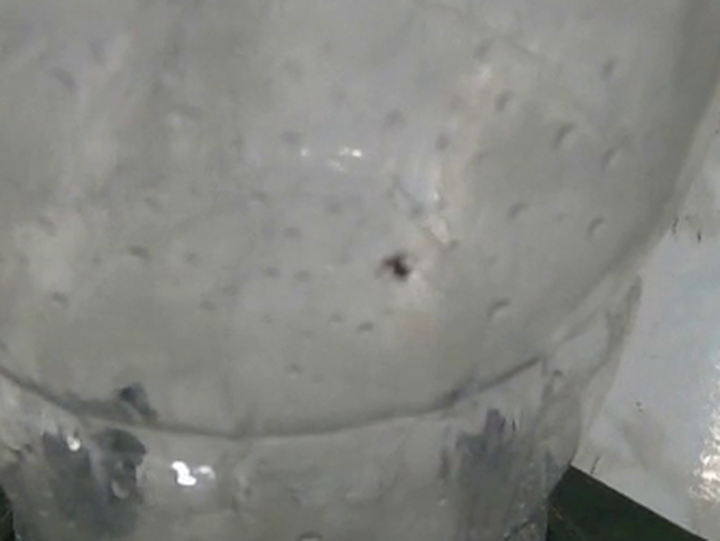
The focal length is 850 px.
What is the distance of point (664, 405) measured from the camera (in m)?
0.201

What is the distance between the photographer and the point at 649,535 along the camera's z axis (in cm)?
8.5

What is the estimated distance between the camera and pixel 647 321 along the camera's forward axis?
209 millimetres

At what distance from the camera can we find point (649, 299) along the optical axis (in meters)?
0.210

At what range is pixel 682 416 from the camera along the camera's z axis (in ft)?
0.657

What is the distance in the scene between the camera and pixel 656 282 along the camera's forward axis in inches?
8.31

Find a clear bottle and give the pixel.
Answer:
(269, 213)

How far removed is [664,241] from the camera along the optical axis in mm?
215

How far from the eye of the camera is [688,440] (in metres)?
0.198
